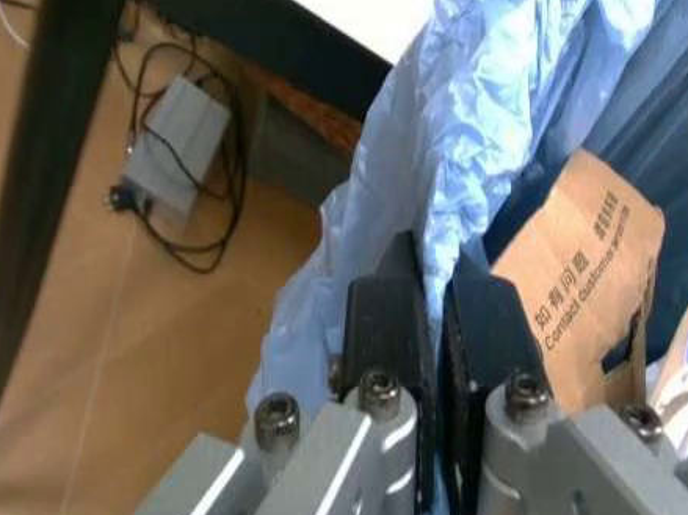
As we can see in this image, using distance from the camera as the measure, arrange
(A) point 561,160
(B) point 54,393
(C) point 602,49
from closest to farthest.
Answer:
1. (C) point 602,49
2. (A) point 561,160
3. (B) point 54,393

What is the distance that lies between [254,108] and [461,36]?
3.871 feet

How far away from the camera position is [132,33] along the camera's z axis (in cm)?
116.6

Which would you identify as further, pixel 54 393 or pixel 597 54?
pixel 54 393

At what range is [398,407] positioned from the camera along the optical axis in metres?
0.085

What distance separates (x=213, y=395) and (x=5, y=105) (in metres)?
0.547

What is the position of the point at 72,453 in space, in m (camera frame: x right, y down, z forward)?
(-0.408, 0.223, 0.793)

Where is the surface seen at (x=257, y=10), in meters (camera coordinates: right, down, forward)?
(-0.039, -0.085, 0.238)

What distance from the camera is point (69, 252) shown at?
35.94 inches

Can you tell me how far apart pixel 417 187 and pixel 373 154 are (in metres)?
0.028

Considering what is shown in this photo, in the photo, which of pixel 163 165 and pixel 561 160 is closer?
pixel 561 160

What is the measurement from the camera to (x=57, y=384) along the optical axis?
0.821 m

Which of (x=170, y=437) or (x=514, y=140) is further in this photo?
(x=170, y=437)

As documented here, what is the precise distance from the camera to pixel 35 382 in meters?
0.808

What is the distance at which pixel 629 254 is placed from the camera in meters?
0.161

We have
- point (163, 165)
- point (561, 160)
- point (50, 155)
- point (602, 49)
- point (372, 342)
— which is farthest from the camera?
point (163, 165)

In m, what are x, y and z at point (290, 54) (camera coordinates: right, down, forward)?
(-0.026, -0.076, 0.256)

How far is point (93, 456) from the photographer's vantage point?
2.635 ft

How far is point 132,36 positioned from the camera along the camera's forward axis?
1.166 m

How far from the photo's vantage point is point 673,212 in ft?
0.648

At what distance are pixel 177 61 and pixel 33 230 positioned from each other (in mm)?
851

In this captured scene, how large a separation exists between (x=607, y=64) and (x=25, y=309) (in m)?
0.509

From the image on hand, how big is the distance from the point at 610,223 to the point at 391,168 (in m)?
0.077
